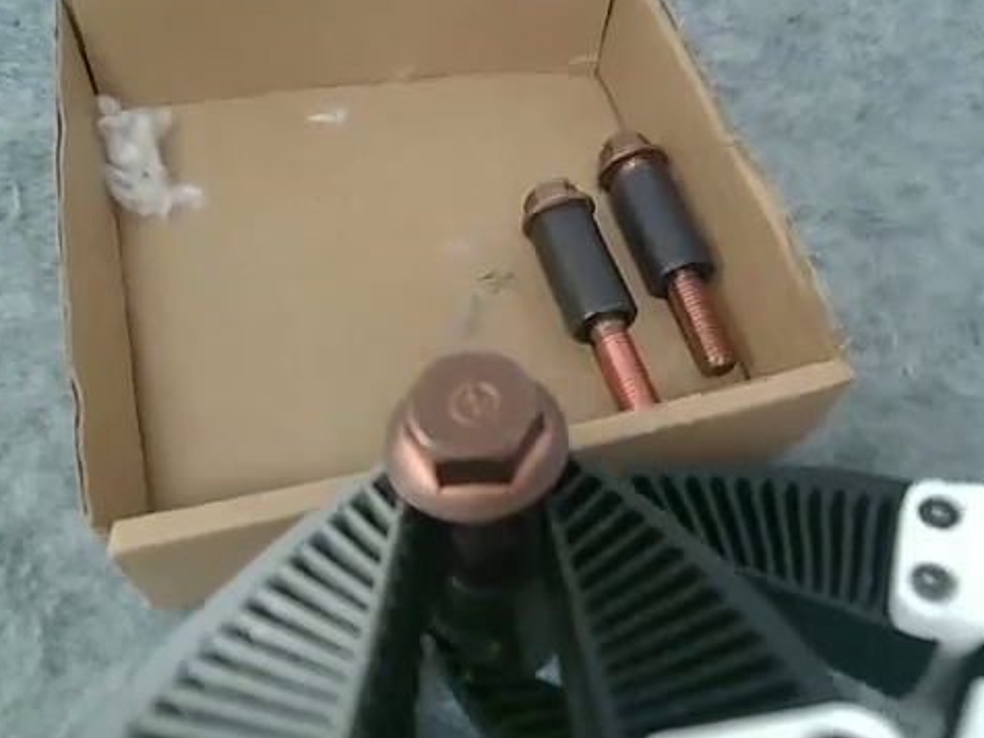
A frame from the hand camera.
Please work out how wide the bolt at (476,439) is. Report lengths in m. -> 0.019
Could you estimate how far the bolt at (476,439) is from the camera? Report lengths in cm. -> 10.0
